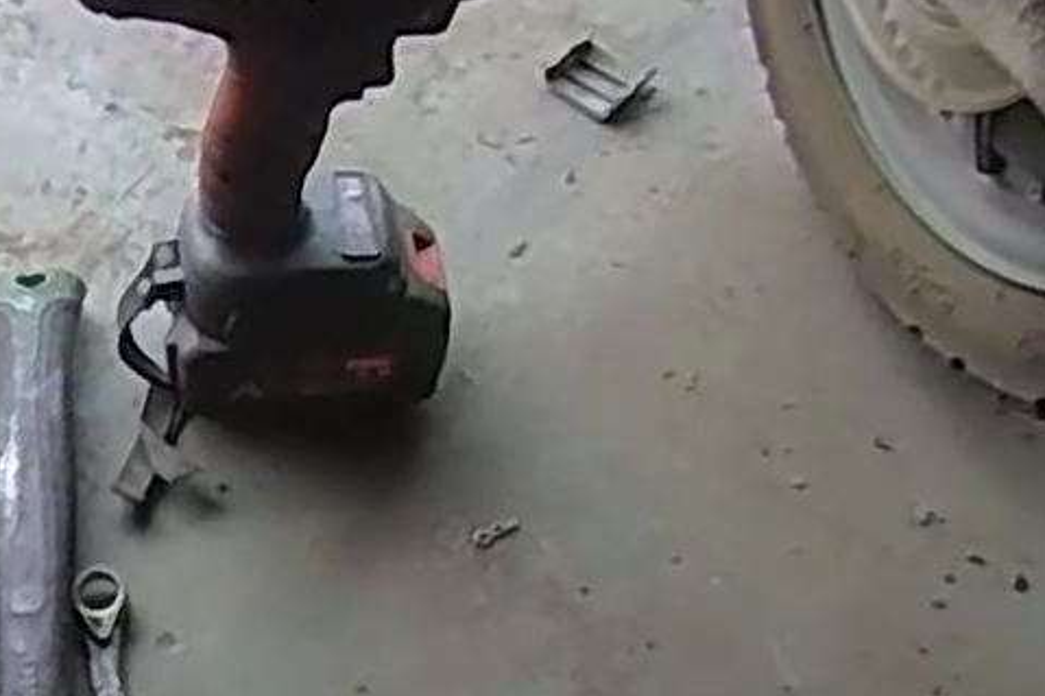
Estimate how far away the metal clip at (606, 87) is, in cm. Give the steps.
Opposite edges: (555, 62), (643, 105)
Physical size: about 5.1 cm
Size in the image = sqrt((643 - 555)^2 + (105 - 62)^2) = 98 px
Focal length: about 1470 px
Distance from the camera = focal length * physical size / size in the image = 1470 * 5.1 / 98 = 76.5 cm
